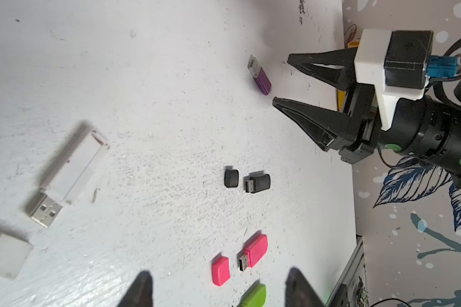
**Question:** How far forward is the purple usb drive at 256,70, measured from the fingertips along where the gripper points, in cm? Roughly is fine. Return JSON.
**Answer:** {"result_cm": 28}

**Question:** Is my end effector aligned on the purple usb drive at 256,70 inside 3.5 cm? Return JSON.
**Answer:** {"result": false}

